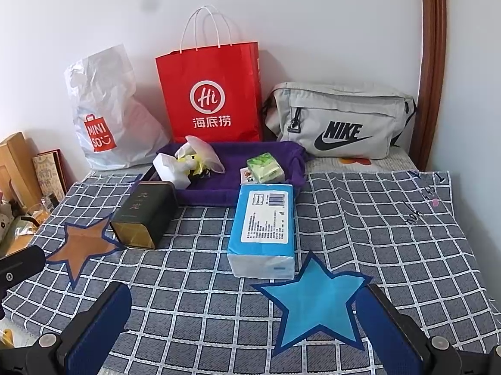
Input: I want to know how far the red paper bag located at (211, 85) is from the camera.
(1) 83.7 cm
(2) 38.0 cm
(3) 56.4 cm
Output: 3
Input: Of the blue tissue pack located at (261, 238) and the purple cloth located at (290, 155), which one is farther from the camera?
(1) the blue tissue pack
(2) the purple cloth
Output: 2
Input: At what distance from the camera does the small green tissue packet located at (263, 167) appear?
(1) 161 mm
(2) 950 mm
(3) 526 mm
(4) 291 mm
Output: 3
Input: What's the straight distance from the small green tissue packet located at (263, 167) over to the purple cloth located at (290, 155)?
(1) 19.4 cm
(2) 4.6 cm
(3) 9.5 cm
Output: 3
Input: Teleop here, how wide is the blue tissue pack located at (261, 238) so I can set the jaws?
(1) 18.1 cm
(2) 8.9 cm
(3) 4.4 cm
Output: 2
